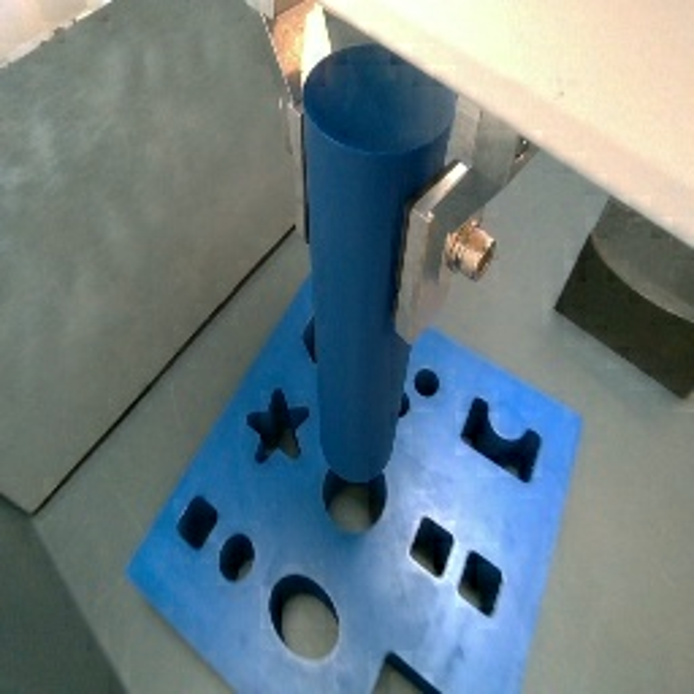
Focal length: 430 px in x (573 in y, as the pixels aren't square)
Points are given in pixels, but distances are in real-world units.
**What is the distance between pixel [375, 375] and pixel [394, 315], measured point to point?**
2.3 cm.

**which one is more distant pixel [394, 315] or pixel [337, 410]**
Pixel [337, 410].

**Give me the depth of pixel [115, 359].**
35.9 cm.

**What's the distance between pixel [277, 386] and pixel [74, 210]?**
19.9 cm.

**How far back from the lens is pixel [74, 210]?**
34.0 cm.

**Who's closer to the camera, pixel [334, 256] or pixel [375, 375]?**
Pixel [334, 256].

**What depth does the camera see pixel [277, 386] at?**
32.0 cm.

